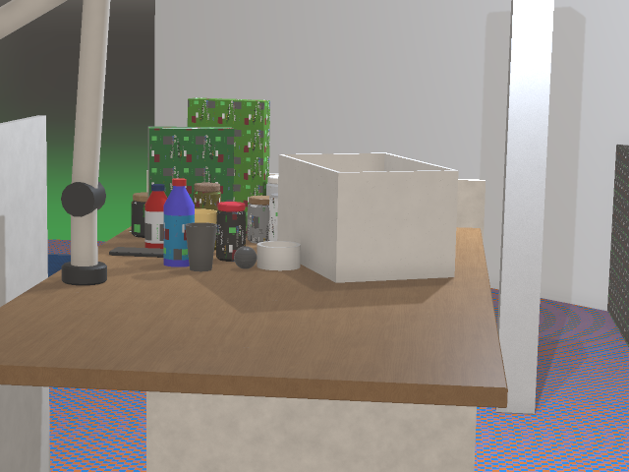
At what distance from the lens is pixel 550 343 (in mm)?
5387

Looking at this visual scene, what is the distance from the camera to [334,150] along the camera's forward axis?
23.802 ft

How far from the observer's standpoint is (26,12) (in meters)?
2.490

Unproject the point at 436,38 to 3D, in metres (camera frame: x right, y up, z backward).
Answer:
(0.611, 0.985, -6.644)

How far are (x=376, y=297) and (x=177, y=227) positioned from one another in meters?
0.498

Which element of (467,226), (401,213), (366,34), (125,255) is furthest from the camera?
(366,34)

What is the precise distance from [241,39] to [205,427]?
4436mm

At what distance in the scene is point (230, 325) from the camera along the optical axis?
2244 mm

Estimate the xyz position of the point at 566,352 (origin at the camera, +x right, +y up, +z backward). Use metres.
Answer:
(0.994, -0.459, -5.243)

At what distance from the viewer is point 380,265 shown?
8.762 feet

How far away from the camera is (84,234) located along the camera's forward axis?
2.563 metres

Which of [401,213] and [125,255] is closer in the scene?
[401,213]

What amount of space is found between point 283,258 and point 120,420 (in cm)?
165.5

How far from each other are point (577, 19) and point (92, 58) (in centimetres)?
391.6

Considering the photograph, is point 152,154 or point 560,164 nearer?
point 152,154

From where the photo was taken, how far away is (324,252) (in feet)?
8.855

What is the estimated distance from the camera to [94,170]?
8.377 feet
